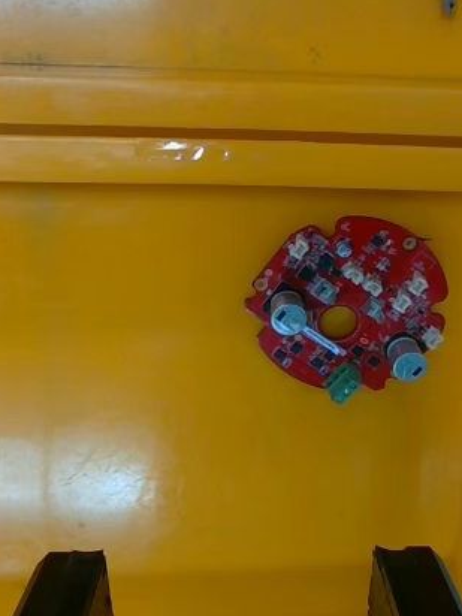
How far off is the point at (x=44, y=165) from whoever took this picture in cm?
19.3 cm
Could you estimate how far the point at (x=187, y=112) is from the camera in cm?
19.2 cm
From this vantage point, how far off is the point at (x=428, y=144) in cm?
20.0 cm
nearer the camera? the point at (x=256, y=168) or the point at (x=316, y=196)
the point at (x=256, y=168)
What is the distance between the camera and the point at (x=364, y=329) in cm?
28.1 cm
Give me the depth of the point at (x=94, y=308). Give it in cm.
27.8 cm
